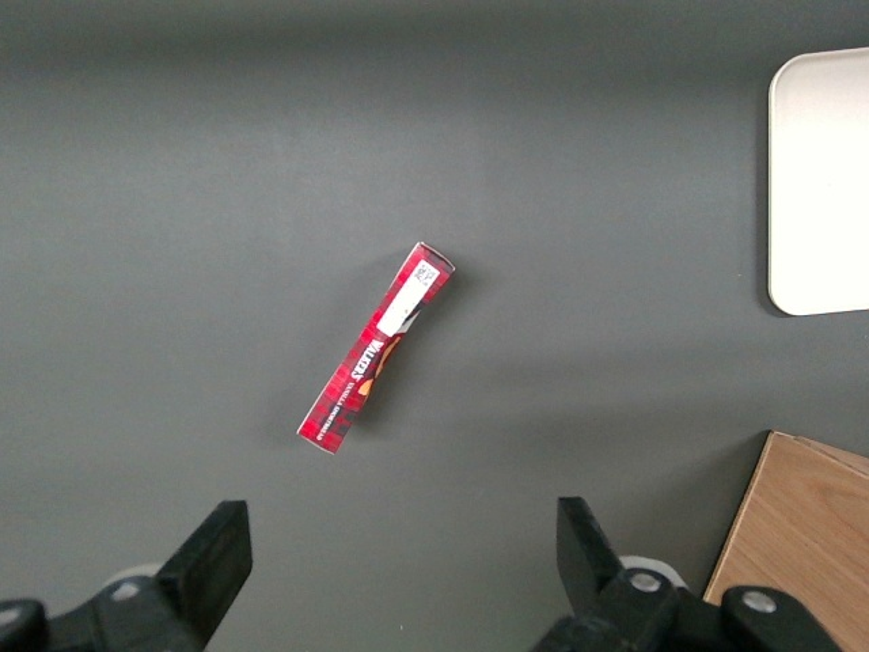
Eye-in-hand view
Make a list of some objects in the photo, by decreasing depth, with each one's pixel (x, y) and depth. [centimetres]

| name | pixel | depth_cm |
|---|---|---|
| white tray | [819, 102] | 53.3 |
| red box | [425, 270] | 47.1 |

